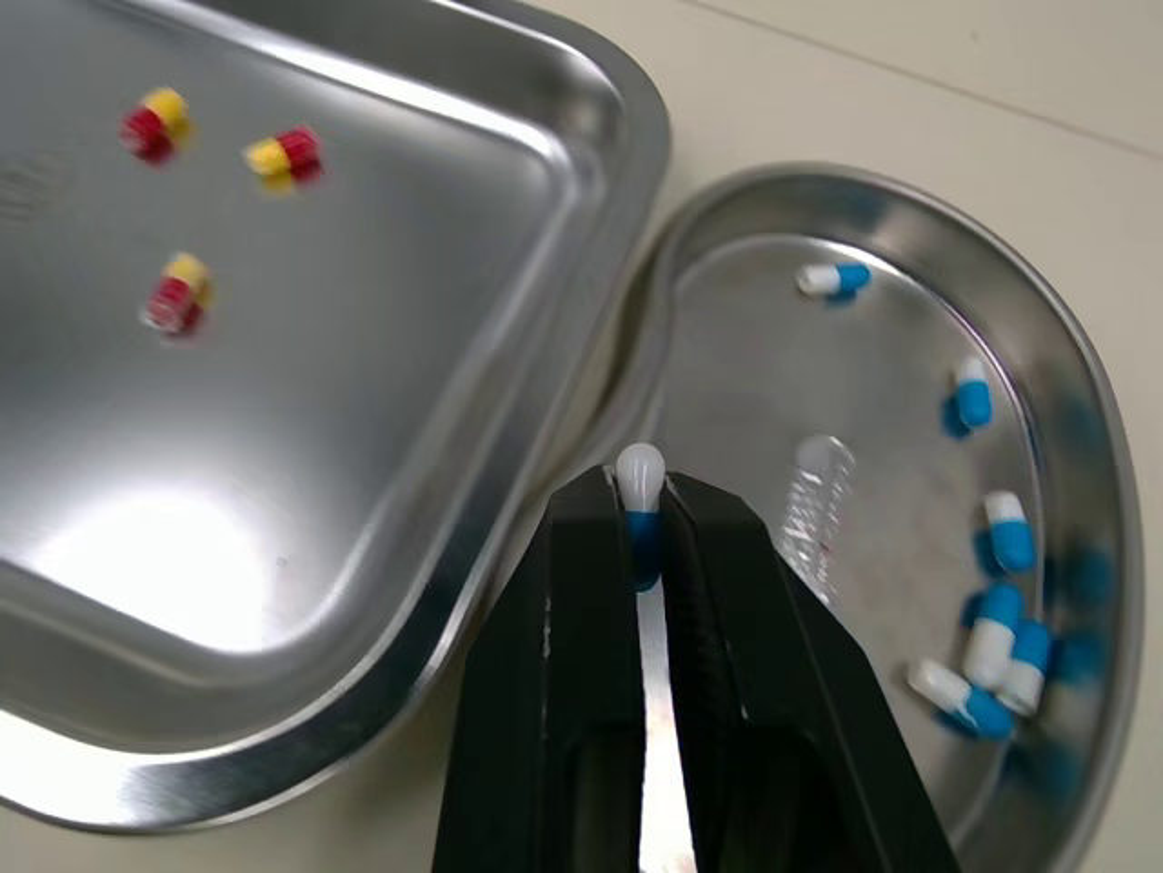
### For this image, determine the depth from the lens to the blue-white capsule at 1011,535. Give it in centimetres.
15.8 centimetres

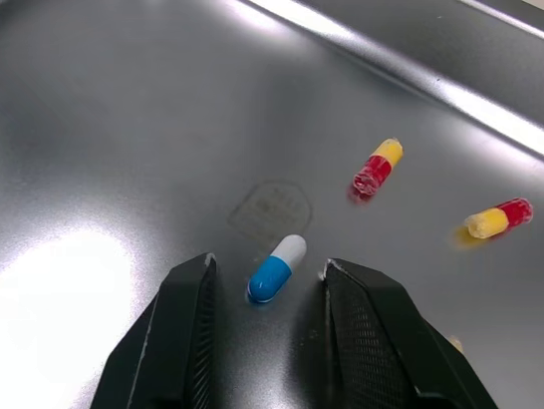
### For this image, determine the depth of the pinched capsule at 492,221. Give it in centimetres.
11.0 centimetres

